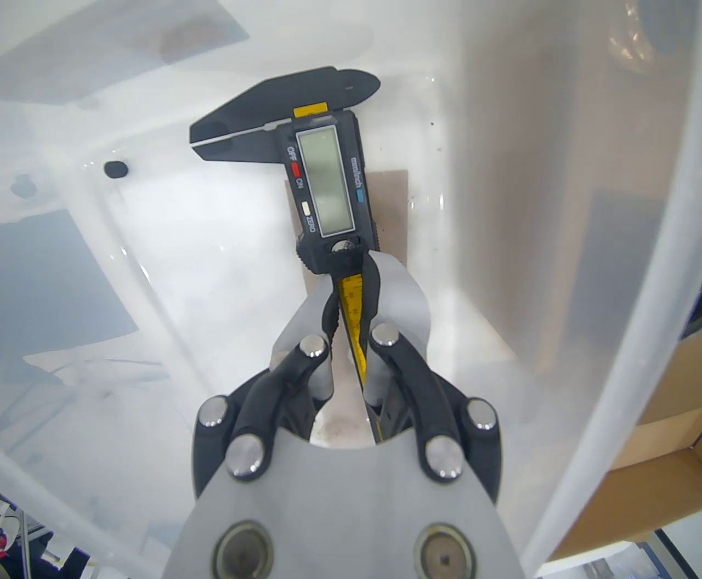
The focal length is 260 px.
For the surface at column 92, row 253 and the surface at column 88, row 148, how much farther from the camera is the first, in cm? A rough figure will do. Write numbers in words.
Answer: two centimetres
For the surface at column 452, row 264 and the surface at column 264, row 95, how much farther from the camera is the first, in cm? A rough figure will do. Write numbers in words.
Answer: five centimetres
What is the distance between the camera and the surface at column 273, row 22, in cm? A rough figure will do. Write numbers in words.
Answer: ten centimetres
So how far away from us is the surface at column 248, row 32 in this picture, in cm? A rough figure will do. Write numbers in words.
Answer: ten centimetres
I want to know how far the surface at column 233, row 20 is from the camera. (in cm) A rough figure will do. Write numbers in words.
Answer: ten centimetres
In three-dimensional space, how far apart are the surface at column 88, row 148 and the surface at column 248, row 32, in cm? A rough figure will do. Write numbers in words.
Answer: nine centimetres
